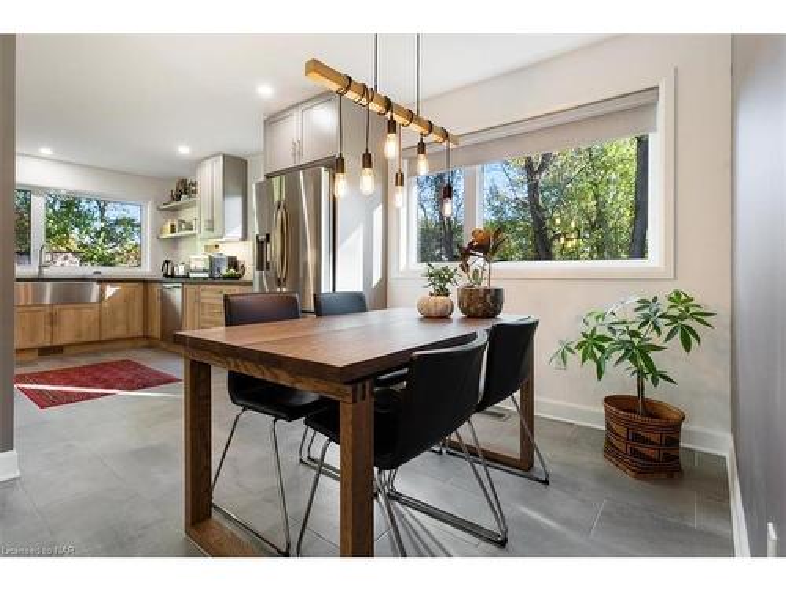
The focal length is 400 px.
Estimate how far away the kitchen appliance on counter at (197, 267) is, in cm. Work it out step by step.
Opposite edges: (199, 254), (199, 278)
True size ≈ 31.0 cm
Size in pixels = 278 - 254 = 24 px
Distance from the camera = focal length * true size / size in pixels = 400 * 31.0 / 24 = 516.7 cm
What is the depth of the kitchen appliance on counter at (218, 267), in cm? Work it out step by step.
Opposite edges: (218, 253), (218, 278)
True size ≈ 31.2 cm
Size in pixels = 278 - 253 = 25 px
Distance from the camera = focal length * true size / size in pixels = 400 * 31.2 / 25 = 499.2 cm
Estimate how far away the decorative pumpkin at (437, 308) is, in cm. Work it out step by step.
Opposite edges: (416, 304), (454, 308)
True size ≈ 19.1 cm
Size in pixels = sqrt((454 - 416)^2 + (308 - 304)^2) = 38 px
Distance from the camera = focal length * true size / size in pixels = 400 * 19.1 / 38 = 201.1 cm
